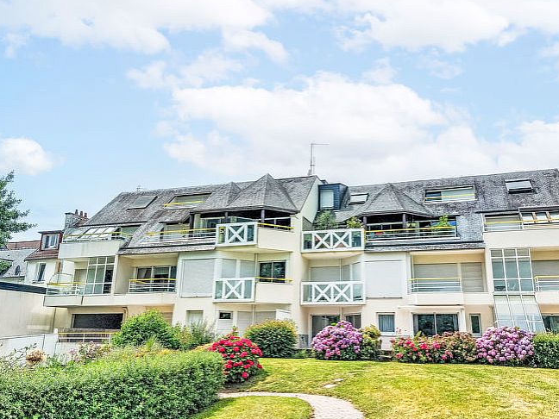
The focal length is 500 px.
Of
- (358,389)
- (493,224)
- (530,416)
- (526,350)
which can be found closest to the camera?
(530,416)

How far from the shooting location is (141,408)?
35.1 ft

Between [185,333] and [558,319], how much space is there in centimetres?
1814

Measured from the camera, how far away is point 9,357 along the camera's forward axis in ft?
34.1

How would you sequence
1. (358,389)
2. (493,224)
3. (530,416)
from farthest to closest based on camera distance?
(493,224), (358,389), (530,416)

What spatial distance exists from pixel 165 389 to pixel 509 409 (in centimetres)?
797

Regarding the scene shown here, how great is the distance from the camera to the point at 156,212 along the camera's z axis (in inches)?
1293

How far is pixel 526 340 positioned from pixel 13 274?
38.9 m

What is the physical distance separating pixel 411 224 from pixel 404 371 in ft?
40.2

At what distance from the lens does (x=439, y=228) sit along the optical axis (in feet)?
87.2

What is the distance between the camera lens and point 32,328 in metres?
29.6

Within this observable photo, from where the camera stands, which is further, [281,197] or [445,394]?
[281,197]

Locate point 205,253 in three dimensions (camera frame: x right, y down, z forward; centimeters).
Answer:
(-400, 237, 2741)

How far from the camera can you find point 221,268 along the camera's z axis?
26766mm

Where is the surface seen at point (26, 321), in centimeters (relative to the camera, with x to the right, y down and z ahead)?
(-1447, 640, 2921)

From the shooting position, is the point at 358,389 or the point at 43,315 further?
the point at 43,315

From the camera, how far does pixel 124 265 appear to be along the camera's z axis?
3020cm

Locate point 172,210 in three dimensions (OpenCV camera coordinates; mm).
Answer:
(-6819, 86, 32429)

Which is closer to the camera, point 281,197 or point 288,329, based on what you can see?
point 288,329

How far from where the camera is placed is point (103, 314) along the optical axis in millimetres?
30335

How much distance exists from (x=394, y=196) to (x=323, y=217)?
14.0ft

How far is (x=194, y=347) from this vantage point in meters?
22.4

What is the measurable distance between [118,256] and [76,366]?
1950 centimetres
